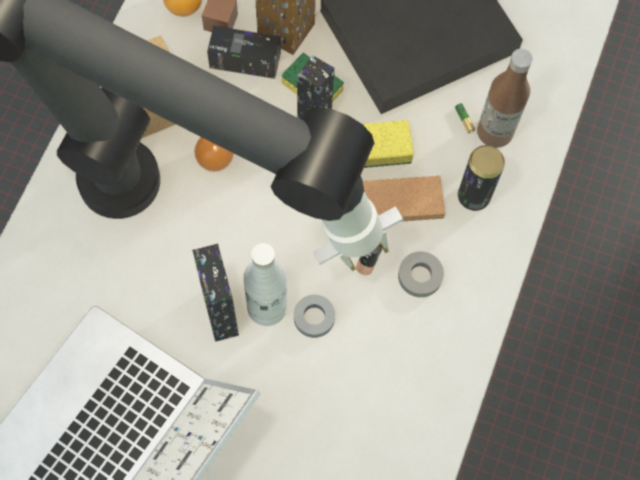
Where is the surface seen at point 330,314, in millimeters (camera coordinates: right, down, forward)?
(16, 111, 1686)

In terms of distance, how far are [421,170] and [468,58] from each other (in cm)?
19.9

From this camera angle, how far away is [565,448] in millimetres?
2350

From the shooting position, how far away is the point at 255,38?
1.811m

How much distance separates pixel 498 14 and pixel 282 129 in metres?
0.634

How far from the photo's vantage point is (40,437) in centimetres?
161.9

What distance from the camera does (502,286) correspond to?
68.00 inches

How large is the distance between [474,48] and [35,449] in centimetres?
91.7

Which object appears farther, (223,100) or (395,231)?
(395,231)

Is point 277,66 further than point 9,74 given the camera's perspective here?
No

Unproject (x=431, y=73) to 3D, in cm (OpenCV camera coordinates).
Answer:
(17.8, -26.6, 180.9)

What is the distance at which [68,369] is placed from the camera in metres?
1.655

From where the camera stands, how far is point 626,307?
2.463m

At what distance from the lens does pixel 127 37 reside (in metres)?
1.353

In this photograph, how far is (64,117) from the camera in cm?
151.5

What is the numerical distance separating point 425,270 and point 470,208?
0.123 meters

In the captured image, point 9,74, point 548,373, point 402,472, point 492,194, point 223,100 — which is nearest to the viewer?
point 223,100
